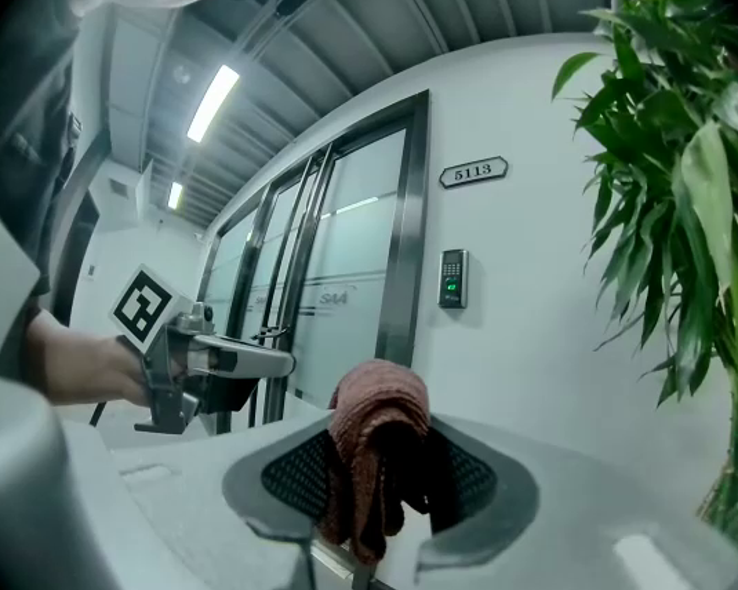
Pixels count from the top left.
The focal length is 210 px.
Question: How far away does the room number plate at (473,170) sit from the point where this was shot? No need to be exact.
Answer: 68 cm

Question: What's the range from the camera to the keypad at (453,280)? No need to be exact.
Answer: 60 cm

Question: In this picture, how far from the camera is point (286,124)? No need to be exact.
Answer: 203 cm

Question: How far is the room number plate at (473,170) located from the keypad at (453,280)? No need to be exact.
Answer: 47 cm

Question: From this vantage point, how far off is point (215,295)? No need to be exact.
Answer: 254 cm

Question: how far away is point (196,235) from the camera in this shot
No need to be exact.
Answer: 384 cm

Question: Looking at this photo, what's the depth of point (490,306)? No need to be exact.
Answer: 54 cm

